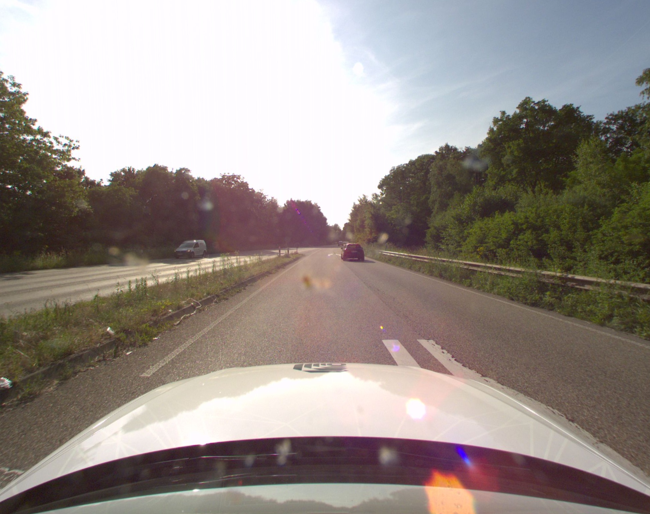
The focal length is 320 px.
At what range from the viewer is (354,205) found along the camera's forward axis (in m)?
75.8

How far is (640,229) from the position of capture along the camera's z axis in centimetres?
1285

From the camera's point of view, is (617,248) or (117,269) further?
(117,269)

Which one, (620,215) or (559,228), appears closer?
(620,215)

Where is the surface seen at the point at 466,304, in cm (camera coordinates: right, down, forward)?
(357, 116, 840)

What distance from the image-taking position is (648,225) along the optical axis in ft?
41.4

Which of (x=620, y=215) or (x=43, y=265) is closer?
(x=620, y=215)

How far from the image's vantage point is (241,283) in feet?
37.2

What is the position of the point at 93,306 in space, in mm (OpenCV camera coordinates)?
(-4807, 1011, 6608)

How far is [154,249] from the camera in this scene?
34450 millimetres

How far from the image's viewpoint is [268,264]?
61.0ft

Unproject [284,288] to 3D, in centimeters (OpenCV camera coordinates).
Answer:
(-140, 104, 1111)

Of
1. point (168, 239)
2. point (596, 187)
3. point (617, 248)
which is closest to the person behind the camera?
point (617, 248)

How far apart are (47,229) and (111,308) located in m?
26.8

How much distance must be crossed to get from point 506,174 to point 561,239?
20.6 metres

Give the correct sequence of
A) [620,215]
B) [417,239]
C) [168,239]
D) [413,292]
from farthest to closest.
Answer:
[417,239] > [168,239] > [620,215] > [413,292]

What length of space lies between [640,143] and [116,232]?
156ft

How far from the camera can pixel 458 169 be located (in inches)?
2087

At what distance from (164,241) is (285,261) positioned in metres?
23.4

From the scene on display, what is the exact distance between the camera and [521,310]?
7.62 metres

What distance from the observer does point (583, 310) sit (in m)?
6.67

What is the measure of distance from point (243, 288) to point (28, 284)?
909cm

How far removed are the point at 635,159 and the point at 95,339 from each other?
2235 inches
